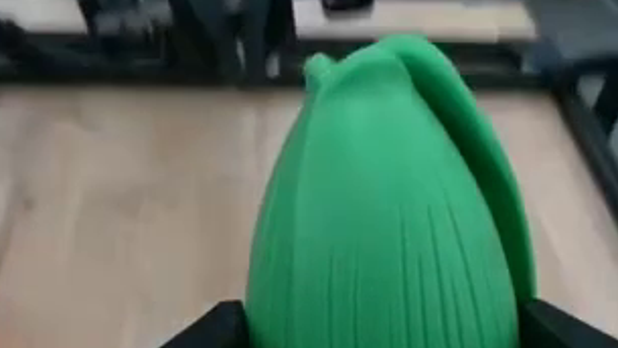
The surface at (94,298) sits 45.8cm from the camera.
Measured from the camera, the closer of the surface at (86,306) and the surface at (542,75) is the surface at (86,306).
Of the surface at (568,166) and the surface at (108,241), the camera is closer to the surface at (108,241).
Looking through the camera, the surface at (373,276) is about 8.7cm away.
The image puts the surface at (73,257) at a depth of 48.2cm.
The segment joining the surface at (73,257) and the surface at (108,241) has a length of 2.8cm.
